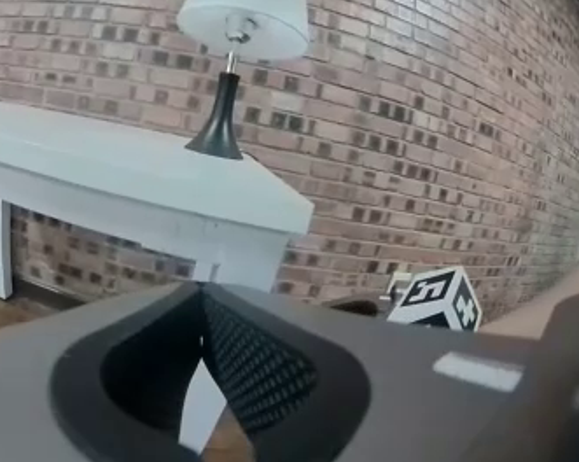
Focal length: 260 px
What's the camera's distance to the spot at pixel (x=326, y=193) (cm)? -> 89.2 cm.
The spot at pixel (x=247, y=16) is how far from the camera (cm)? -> 29.7 cm.
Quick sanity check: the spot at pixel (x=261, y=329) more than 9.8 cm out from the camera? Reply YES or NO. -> NO.
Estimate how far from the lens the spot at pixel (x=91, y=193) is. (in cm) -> 17.5 cm.
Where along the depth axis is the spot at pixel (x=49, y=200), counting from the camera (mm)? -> 169 mm.
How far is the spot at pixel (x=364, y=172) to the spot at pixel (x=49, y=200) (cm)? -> 89.0 cm.
